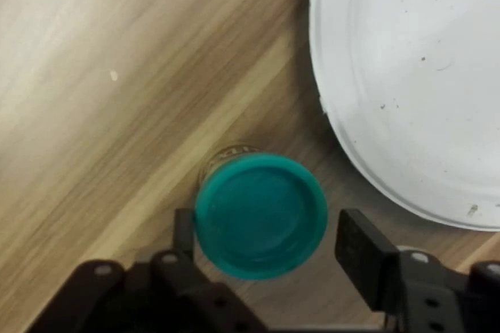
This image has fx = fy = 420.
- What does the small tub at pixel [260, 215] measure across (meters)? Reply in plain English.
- The span of the small tub at pixel [260, 215] from edge to edge is 0.051 m.
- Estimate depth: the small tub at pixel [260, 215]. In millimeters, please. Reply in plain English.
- Seen from the camera, the small tub at pixel [260, 215] lies at a depth of 162 mm.
